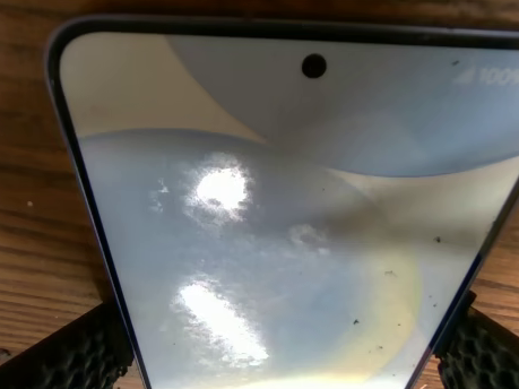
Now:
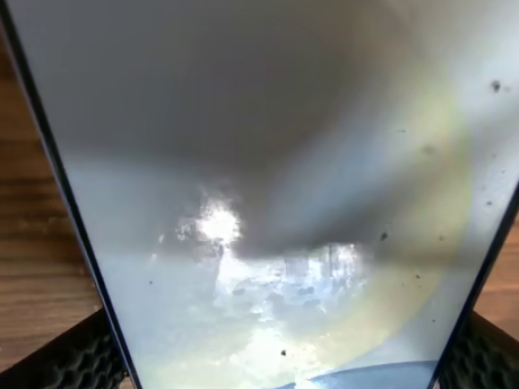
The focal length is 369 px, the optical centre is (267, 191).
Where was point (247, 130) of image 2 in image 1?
out of view
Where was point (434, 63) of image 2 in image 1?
out of view
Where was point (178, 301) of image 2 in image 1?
out of view
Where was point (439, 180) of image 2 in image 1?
out of view
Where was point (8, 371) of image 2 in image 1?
on the gripper
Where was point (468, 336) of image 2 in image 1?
on the gripper
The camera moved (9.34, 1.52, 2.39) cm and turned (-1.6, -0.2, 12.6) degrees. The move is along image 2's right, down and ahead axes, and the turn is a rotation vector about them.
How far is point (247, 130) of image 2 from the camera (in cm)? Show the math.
Same point in image 1: out of view, so can't triangulate
Depth ≈ 5.5 cm
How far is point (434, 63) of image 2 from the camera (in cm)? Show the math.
Same point in image 1: out of view, so can't triangulate
Depth ≈ 5.1 cm
